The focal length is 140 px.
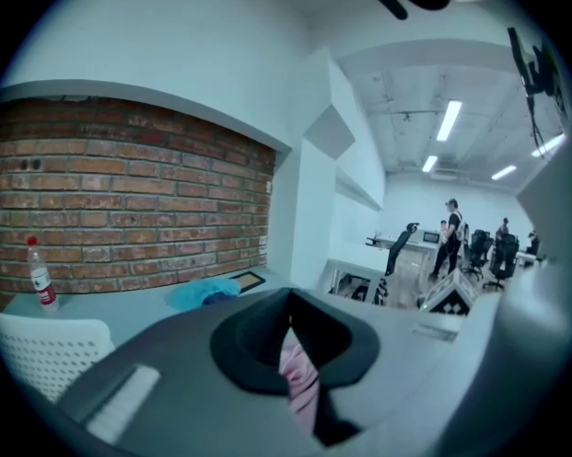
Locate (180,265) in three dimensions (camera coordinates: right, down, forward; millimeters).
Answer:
(-427, 153, 477)

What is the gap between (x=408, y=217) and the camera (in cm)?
345.6

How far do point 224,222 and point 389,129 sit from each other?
3.476 m

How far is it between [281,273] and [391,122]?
3269mm

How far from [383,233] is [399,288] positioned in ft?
7.203

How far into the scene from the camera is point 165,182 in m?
0.394

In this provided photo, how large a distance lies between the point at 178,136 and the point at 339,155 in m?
0.940

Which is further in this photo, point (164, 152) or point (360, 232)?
point (360, 232)

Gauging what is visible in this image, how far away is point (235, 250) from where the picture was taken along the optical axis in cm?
66.7

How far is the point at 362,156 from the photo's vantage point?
159.7 cm

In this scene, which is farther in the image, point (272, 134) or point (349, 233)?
point (349, 233)

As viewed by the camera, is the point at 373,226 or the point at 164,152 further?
the point at 373,226

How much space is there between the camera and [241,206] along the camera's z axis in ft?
2.152

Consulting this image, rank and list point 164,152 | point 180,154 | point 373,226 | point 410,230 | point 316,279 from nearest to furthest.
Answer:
1. point 164,152
2. point 180,154
3. point 316,279
4. point 410,230
5. point 373,226

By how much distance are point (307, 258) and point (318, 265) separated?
164mm

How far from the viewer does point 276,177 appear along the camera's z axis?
0.749 metres

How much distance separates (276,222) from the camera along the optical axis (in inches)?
29.95

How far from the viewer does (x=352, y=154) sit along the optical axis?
4.231ft

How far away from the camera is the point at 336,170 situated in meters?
1.107

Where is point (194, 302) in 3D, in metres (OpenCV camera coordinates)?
(-0.289, 0.237, 0.370)

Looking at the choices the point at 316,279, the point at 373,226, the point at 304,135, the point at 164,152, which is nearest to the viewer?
the point at 164,152

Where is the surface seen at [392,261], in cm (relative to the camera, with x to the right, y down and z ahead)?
(156.1, 50.2, 172.5)

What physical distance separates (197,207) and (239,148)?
0.338 metres
